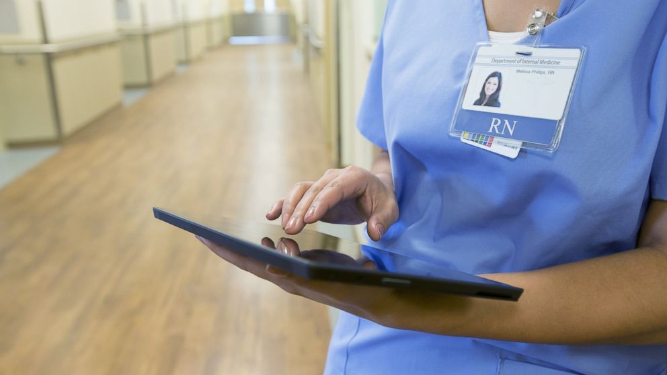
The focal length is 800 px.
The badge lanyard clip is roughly 1.3 cm across.
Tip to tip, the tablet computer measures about 24.6 cm.
